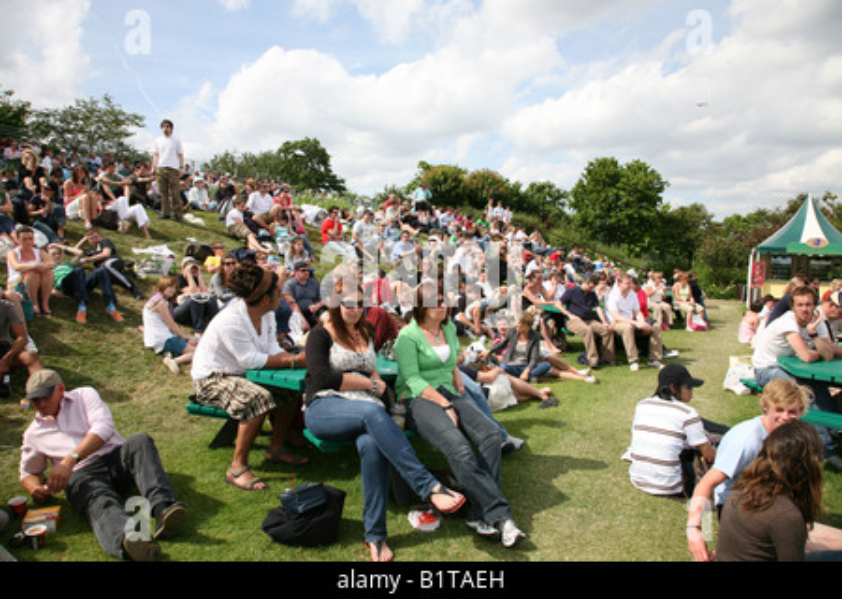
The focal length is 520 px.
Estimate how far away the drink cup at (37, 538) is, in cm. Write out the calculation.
Opposite edges: (35, 524), (35, 550)
Physical size ≈ 17.1 cm
Size in pixels = 550 - 524 = 26 px
Depth = focal length * physical size / size in pixels = 520 * 17.1 / 26 = 342.0 cm
